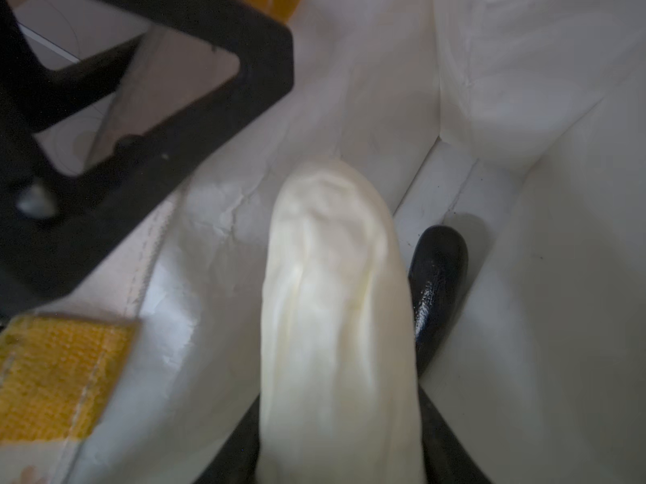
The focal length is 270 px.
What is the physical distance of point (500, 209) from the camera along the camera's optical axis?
22.2 cm

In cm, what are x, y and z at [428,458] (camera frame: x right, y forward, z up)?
(2.5, 6.1, -4.7)

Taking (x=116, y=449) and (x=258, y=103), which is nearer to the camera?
(x=258, y=103)

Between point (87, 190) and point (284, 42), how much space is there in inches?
2.51

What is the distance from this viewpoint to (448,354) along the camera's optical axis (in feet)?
0.669

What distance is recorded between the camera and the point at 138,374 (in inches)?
4.61

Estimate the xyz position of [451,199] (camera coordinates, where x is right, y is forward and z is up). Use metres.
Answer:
(0.117, 0.238, 0.036)

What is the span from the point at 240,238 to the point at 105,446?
93 mm

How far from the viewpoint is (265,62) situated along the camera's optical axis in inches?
3.16

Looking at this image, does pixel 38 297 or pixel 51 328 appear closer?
pixel 38 297

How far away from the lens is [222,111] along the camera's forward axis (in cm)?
7.8

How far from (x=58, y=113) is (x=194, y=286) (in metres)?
0.078

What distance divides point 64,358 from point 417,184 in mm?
252

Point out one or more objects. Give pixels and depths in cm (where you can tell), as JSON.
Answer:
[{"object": "dark eggplant", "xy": [437, 284], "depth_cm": 20.3}, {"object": "pale cabbage", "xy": [332, 313]}]

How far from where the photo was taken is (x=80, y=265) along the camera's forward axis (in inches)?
2.59

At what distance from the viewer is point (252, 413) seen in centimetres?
7.6

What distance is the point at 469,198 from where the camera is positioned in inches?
9.16

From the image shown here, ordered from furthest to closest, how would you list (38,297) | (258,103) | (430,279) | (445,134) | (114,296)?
1. (445,134)
2. (430,279)
3. (114,296)
4. (258,103)
5. (38,297)
